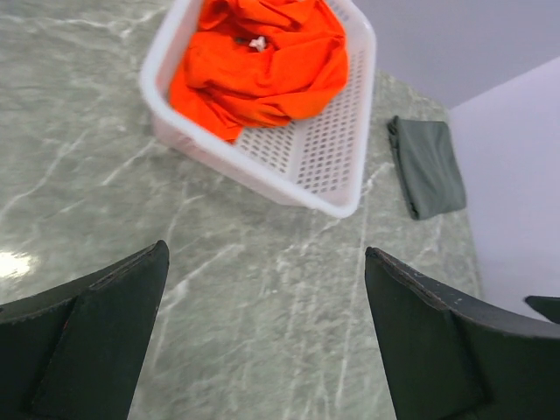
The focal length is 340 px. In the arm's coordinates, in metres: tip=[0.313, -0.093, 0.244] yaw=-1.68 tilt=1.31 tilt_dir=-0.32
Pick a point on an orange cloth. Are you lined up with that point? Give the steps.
Orange cloth: pixel (230, 87)
Spot straight below the gripper: (126, 297)
Gap right in the picture ~ 0.058 m
Gap up in the picture ~ 0.230 m
Picture right, in the arm's axes = (cos(yaw), sin(yaw)) = (cos(-1.68), sin(-1.68)) = (-0.109, -0.994)
Picture up, in the arm's axes = (-sin(yaw), cos(yaw)) = (0.994, -0.109)
Move = gap right * picture right + gap up * picture up = 0.058 * (-0.109, -0.994) + 0.230 * (0.994, -0.109) = (0.222, -0.083) m
New position = tip + move = (0.313, -0.093) + (0.222, -0.083) = (0.535, -0.176) m
Distance to move = sqrt(0.222**2 + (-0.083)**2) = 0.237 m
Lined up (within 0.02 m)? 0.237 >= 0.02, so no
